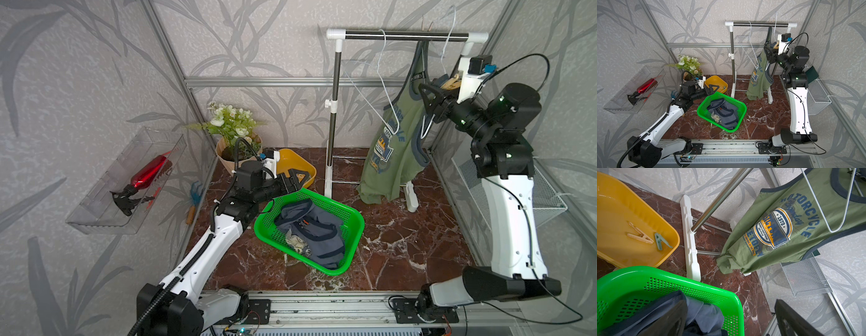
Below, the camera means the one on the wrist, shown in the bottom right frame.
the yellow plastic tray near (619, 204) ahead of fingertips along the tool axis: 246 millimetres
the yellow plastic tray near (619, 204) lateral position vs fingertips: left: 331 millimetres
